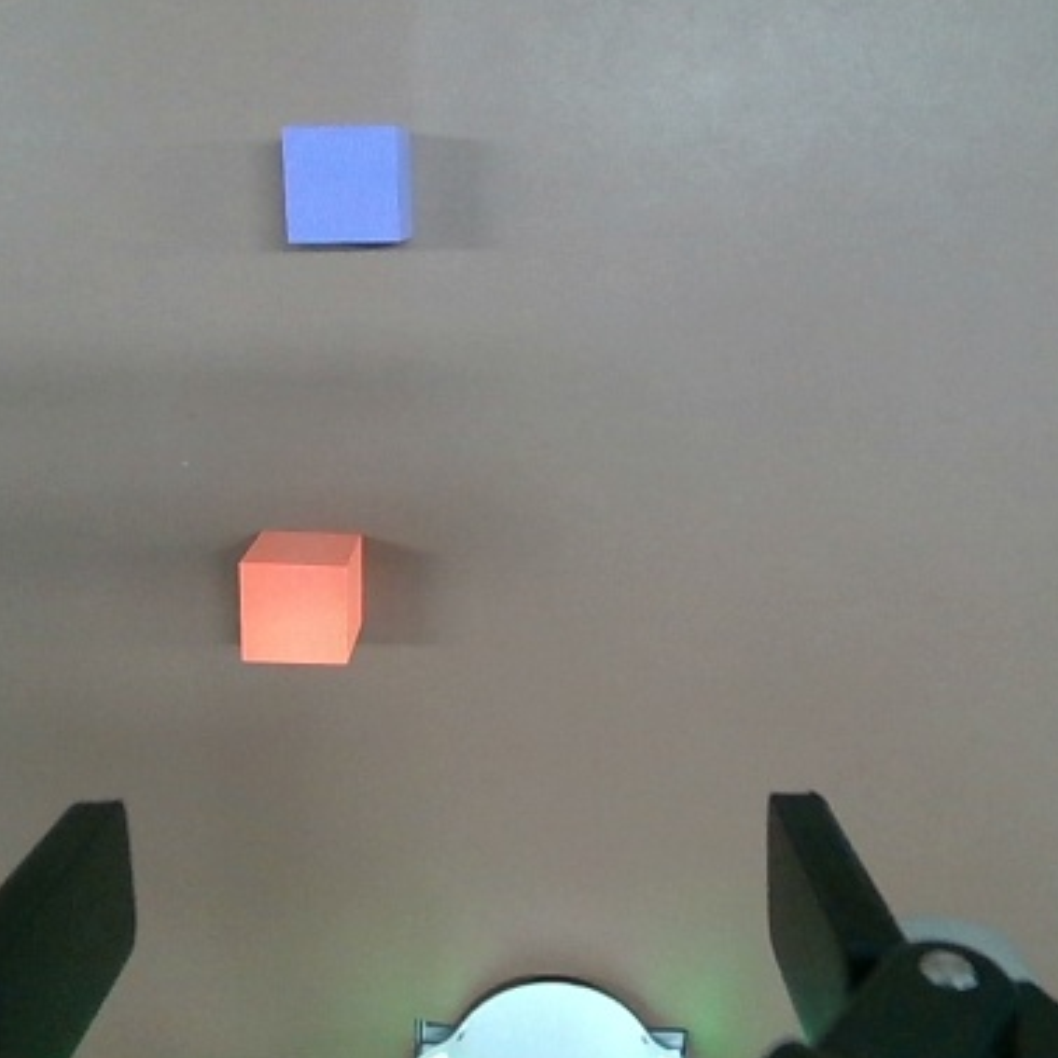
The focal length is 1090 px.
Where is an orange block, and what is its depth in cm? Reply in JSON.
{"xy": [300, 577], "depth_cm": 61.2}
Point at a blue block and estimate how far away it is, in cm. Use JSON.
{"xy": [342, 172], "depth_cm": 56.5}
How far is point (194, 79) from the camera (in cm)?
61.2
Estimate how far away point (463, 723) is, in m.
0.694
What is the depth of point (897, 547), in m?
0.663
